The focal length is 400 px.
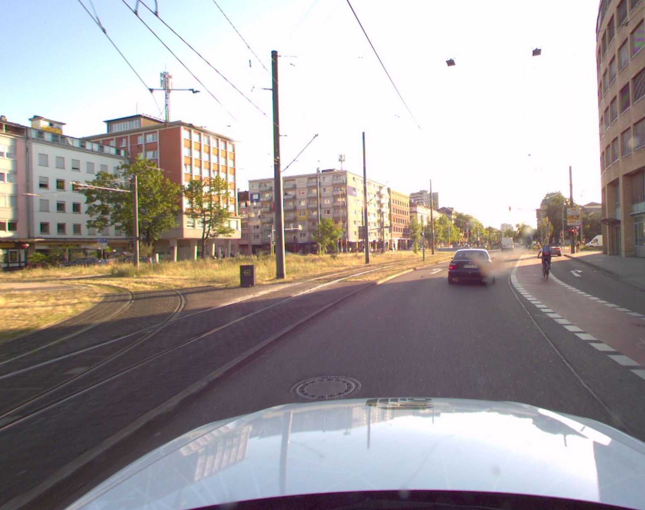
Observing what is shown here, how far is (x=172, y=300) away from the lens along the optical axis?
14.0 metres

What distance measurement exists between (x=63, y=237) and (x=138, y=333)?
2417 inches

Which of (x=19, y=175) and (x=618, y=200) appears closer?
(x=618, y=200)

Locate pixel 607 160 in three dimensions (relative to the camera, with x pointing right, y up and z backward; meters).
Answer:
(27.42, 8.92, -34.51)

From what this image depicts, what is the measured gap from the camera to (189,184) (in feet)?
222

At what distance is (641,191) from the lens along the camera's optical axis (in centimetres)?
2777

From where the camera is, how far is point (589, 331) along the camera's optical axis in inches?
252

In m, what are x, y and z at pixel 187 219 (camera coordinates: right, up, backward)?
(-21.05, 5.66, -70.54)

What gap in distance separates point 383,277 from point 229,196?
5566 centimetres

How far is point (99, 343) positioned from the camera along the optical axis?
772 centimetres

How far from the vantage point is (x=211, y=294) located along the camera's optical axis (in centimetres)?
1522

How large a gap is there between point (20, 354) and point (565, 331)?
9016mm

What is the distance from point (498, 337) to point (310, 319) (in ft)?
12.2

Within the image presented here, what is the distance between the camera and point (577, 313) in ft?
27.8

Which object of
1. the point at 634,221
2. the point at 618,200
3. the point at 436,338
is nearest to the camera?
the point at 436,338

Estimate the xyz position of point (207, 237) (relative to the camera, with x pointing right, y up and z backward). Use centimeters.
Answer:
(-1721, 271, -6779)

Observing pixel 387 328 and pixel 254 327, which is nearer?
pixel 387 328

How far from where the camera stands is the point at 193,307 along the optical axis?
12.0 metres

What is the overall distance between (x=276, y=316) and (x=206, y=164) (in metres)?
70.2

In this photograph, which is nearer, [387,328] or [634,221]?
[387,328]

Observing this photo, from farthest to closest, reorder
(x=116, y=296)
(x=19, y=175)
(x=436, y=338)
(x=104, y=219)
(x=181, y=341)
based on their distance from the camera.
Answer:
(x=104, y=219), (x=19, y=175), (x=116, y=296), (x=181, y=341), (x=436, y=338)

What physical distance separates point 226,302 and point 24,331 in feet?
15.5

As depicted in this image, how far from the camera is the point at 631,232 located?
2942 cm
